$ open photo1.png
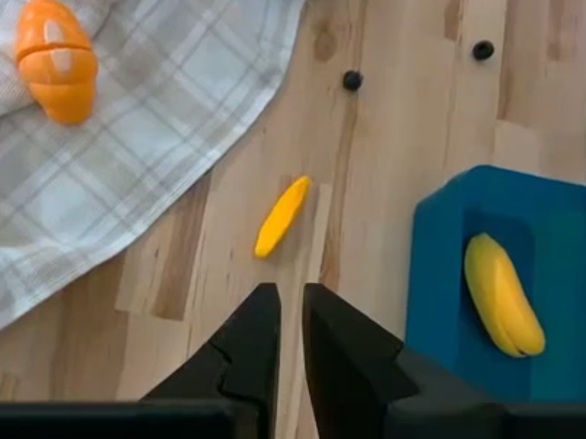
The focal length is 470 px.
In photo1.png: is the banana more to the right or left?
right
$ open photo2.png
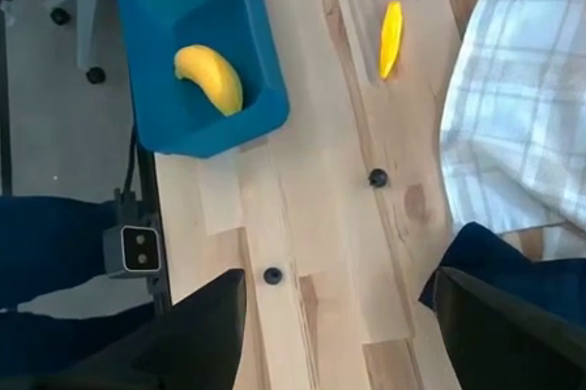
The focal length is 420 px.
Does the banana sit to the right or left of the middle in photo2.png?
left
